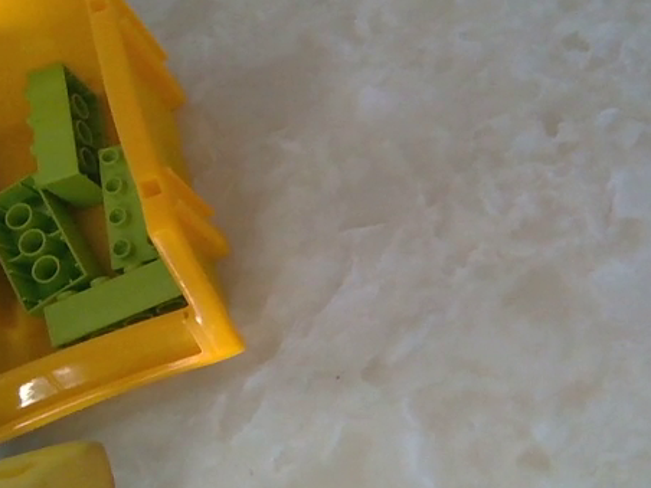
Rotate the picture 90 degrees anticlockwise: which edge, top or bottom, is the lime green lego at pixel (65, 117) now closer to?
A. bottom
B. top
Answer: A
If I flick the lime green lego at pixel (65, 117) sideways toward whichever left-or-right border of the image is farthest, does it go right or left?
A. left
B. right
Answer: B
